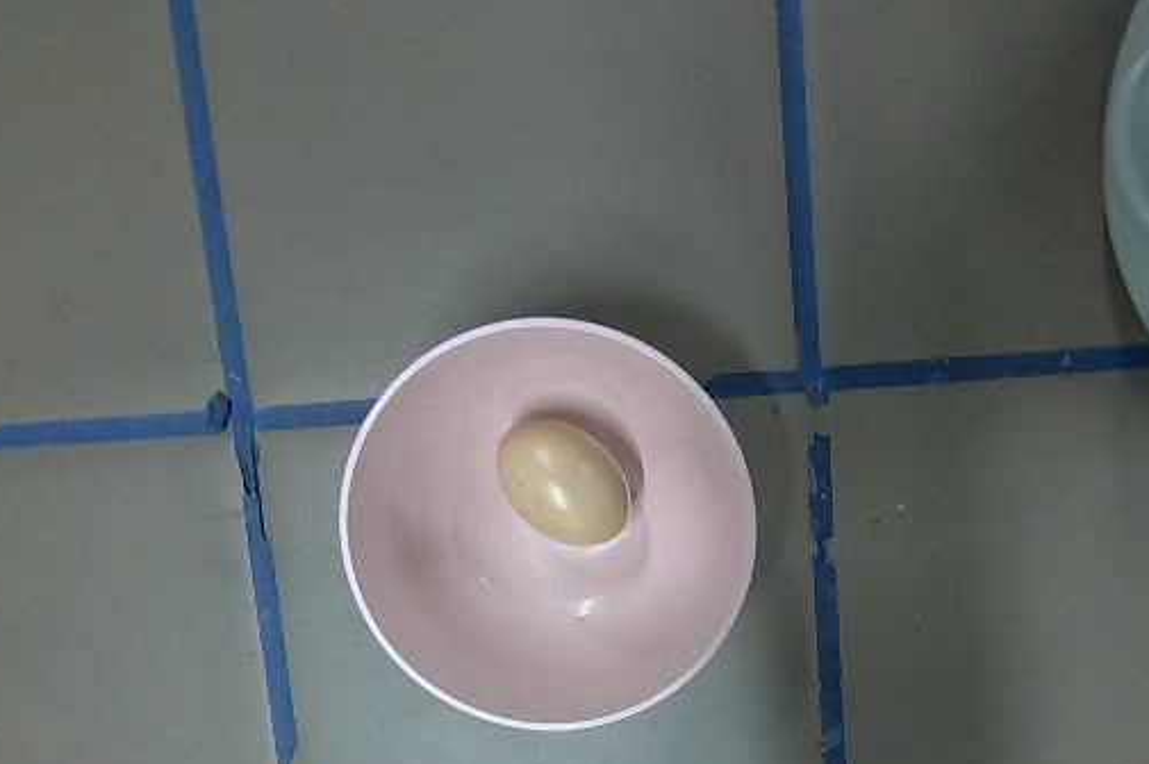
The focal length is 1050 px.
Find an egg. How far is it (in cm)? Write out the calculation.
Position in the image: (565, 483)
Opposite edges: (510, 430), (615, 535)
Size in pixels = √((615 − 510)² + (535 − 430)²) = 148 px
Real size ≈ 5.7 cm
Distance = focal length × real size / size in pixels = 1050 × 5.7 / 148 = 40.4 cm
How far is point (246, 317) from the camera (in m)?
0.432
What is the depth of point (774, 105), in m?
0.418
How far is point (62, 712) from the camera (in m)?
0.460
